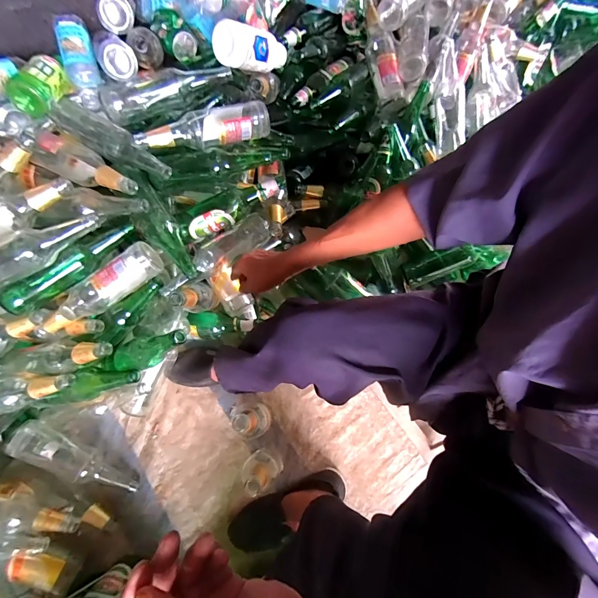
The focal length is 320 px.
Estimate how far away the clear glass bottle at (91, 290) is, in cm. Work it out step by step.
Opposite edges: (38, 336), (156, 251)
Real size ≈ 28.1 cm
Size in pixels = √((156 − 38)² + (336 − 251)²) = 145 px
Distance = focal length × real size / size in pixels = 320 × 28.1 / 145 = 62.0 cm
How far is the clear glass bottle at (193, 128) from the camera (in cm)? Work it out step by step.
Opposite edges: (134, 141), (269, 117)
Real size ≈ 27.6 cm
Size in pixels = √((269 − 134)² + (141 − 117)²) = 137 px
Distance = focal length × real size / size in pixels = 320 × 27.6 / 137 = 64.5 cm
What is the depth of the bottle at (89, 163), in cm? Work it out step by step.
Opposite edges: (34, 142), (137, 190)
Real size ≈ 21.7 cm
Size in pixels = √((137 − 34)² + (190 − 142)²) = 114 px
Distance = focal length × real size / size in pixels = 320 × 21.7 / 114 = 60.9 cm
